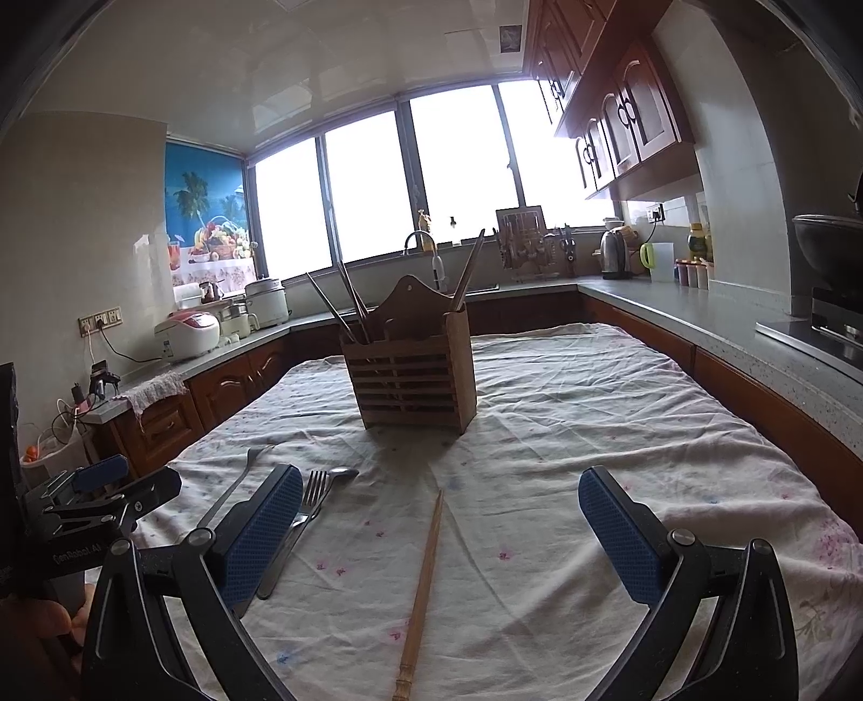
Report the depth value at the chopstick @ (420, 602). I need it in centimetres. 17.1 cm
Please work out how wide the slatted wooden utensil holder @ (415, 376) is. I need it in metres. 0.158 m
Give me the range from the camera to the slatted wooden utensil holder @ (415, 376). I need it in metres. 0.381 m
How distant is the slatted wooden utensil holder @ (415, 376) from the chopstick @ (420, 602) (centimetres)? 25.2 cm
